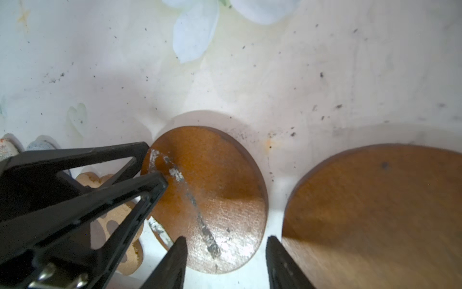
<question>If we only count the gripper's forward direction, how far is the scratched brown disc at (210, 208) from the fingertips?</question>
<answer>2.6 centimetres</answer>
